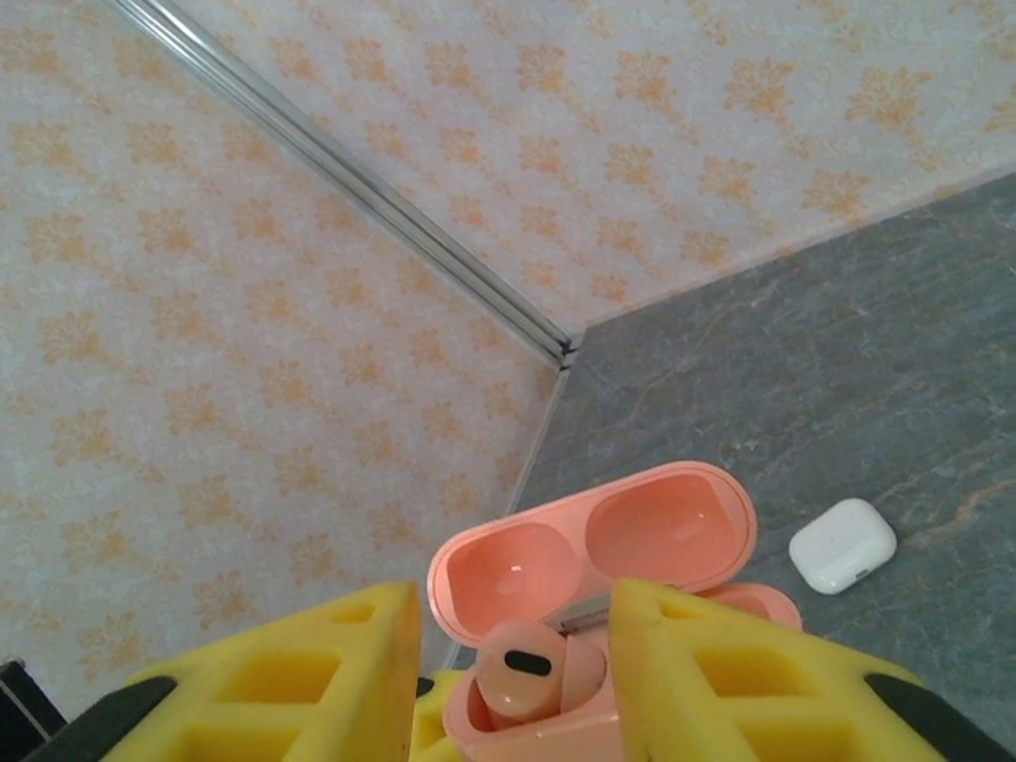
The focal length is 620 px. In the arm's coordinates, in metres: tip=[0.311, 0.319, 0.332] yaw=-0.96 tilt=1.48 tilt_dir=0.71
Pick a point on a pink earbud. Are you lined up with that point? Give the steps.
Pink earbud: pixel (521, 675)
Spot straight below the gripper: (587, 650)
Gap right in the picture: about -0.011 m
Gap up in the picture: about -0.001 m
Picture right, in the arm's axes = (cos(yaw), sin(yaw)) = (cos(-0.96), sin(-0.96)) = (0.574, -0.819)
Picture up, in the arm's axes = (-sin(yaw), cos(yaw)) = (0.819, 0.574)
Move = gap right * picture right + gap up * picture up = -0.011 * (0.574, -0.819) + (-0.001) * (0.819, 0.574) = (-0.007, 0.008) m
Target = tip + move = (0.311, 0.319) + (-0.007, 0.008) = (0.304, 0.327) m
Length of the move = sqrt((-0.007)^2 + 0.008^2) = 0.011 m
Lined up (within 0.02 m)? 0.011 < 0.02, so yes
